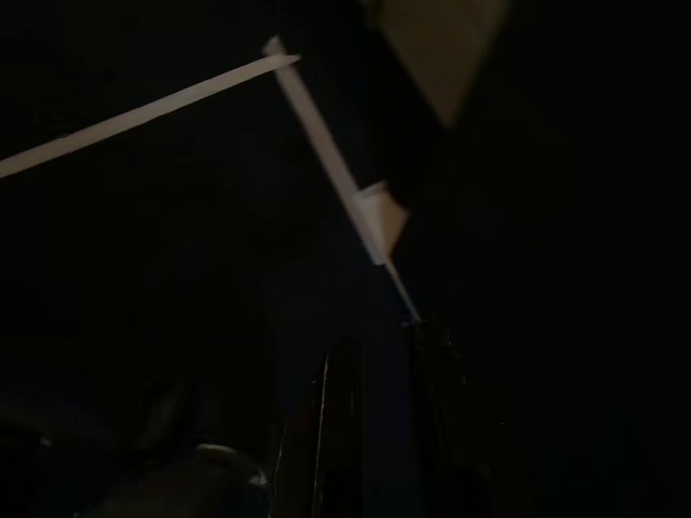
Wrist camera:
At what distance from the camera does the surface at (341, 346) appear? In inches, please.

~3.7 in

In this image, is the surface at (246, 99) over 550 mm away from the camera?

yes

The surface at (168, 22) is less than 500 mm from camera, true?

no

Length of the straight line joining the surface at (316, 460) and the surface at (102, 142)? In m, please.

~0.797 m

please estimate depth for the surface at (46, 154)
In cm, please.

~71.2 cm

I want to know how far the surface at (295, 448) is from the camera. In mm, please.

~69 mm

